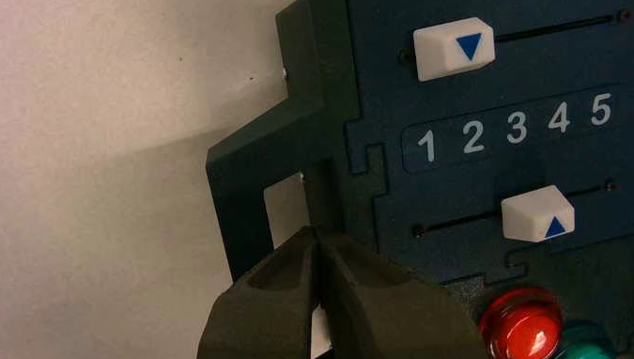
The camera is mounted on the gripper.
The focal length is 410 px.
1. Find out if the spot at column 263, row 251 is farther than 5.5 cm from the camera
yes
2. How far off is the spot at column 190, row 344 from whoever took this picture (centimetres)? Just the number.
22.4
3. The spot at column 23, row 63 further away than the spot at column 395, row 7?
yes
